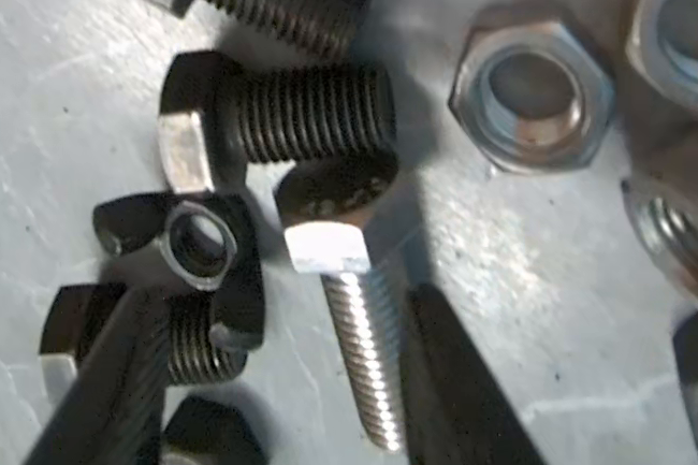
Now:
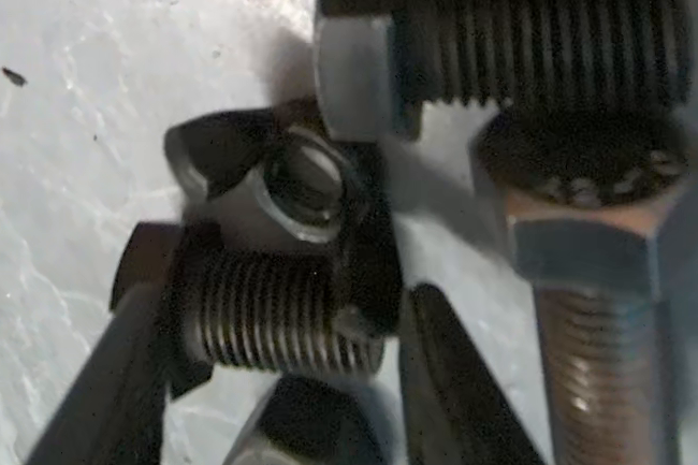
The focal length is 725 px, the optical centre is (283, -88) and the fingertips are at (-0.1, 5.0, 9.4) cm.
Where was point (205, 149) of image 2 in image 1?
[127, 221]
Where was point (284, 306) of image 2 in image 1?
[170, 331]
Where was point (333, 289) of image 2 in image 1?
[209, 314]
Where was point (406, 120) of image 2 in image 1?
[225, 178]
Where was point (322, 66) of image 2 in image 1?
[166, 148]
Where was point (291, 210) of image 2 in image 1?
[190, 268]
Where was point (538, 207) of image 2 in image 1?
[300, 223]
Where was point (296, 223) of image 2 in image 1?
[195, 277]
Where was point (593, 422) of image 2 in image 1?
[361, 370]
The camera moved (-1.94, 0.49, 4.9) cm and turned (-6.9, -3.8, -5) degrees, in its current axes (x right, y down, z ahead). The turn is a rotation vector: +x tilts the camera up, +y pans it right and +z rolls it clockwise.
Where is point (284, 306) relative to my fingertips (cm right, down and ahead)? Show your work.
Same point in image 1: (170, 331)
Lens distortion: small, but non-square pixels can throw off triangulation
Depth by eye ≈ 10.7 cm
Right of the camera ≈ 0.0 cm
Down from the camera ≈ 5.5 cm
Offset = (right, down, depth) − fingertips = (0.0, 5.5, 10.7) − (-0.1, 5.0, 9.4) = (0.1, 0.5, 1.3) cm
Would the fingertips close on that exact spot? maybe
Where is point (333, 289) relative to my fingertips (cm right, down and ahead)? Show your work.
Same point in image 1: (209, 314)
Lens distortion: small
Without the rotation = (209, 314) rotated by (6.9, 3.8, 5) degrees = (231, 199)
Parallax in x = 231 − 333 = -102 px
Pixels from centre = 231 − 283 = -52 px
Depth = (focal length × move right − pixels from centre × move ahead) / parallax = (725 × (-1.94) − (-52) × 4.9) / (-102) = (-1406.5 − (-254.8)) / (-102) = -1151.7 / (-102) = 11.3 cm
Right of the camera ≈ 0.8 cm
Down from the camera ≈ 5.6 cm
Offset = (right, down, depth) − fingertips = (0.8, 5.6, 11.3) − (-0.1, 5.0, 9.4) = (0.9, 0.6, 1.9) cm
Would the fingertips close on that exact spot? no
